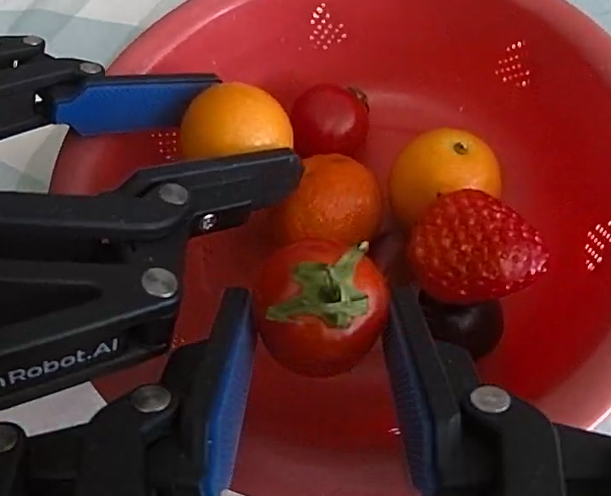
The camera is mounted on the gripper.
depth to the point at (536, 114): 17.7cm.
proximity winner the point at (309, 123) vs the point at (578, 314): The point at (578, 314).
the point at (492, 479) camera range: 7.1cm.
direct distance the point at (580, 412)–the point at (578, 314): 3.9cm.
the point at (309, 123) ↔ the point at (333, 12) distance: 5.1cm.
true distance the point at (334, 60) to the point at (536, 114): 8.8cm.
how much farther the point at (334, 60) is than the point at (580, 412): 10.9cm.
